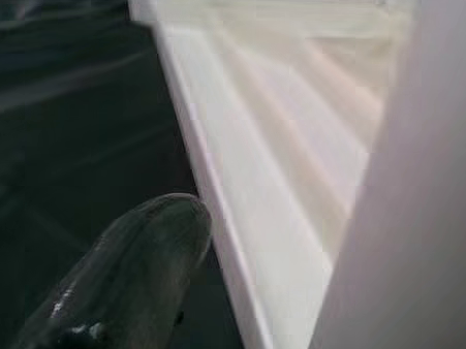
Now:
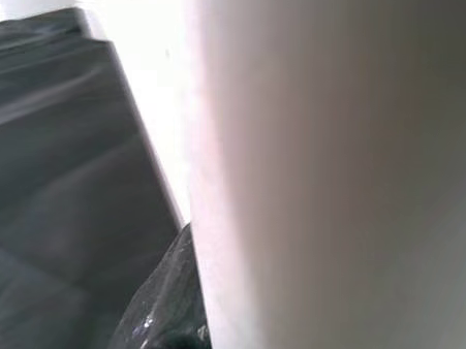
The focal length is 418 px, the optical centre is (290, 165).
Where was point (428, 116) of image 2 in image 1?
out of view
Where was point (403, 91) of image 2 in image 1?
out of view
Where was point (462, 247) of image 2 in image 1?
out of view
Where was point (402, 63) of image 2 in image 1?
out of view
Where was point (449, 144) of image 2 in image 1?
out of view
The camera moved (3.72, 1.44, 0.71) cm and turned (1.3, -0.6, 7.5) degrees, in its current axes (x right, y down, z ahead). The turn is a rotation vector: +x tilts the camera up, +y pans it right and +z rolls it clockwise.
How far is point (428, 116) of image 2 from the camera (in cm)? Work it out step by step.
Match in image 1: out of view, so can't triangulate
Depth by eye ~ 4.6 cm
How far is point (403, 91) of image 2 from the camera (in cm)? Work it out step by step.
Match in image 1: out of view, so can't triangulate
Depth by eye ~ 4.5 cm
